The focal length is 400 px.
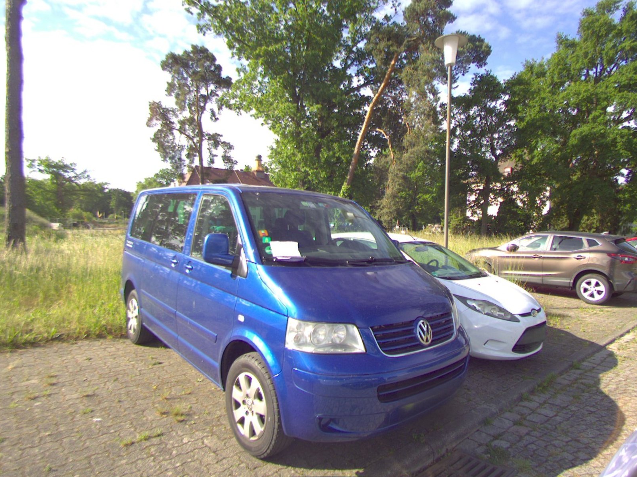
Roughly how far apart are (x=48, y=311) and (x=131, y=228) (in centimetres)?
166

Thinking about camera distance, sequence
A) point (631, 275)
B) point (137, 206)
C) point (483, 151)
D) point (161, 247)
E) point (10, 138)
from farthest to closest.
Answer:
point (483, 151) > point (10, 138) > point (631, 275) > point (137, 206) > point (161, 247)

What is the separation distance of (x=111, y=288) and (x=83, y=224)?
859cm

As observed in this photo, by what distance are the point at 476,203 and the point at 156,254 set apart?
46947 mm

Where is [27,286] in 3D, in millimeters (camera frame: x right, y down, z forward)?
(-4773, 755, 6659)

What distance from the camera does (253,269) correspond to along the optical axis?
2.83 m

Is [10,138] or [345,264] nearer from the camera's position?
[345,264]

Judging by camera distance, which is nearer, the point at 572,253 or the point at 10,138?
the point at 572,253

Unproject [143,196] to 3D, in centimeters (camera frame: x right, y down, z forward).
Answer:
(-236, -55, 542)

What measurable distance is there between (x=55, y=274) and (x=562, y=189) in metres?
41.2

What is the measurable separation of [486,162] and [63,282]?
117 ft

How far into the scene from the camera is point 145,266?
4.71 meters

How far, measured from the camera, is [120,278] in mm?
5846

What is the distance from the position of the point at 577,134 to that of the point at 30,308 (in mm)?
50775

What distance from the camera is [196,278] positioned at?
3558 millimetres

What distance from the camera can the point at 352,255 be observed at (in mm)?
3242

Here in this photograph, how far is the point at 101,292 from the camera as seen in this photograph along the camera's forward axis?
6.27m

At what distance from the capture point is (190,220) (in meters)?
3.84

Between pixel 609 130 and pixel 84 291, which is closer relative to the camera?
pixel 84 291

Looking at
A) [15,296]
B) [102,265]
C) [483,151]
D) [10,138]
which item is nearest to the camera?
[15,296]

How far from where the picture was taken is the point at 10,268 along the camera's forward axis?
6.32 metres

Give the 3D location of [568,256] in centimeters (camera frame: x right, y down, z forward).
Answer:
(590, 42, 913)

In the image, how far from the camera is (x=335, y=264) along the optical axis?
298cm
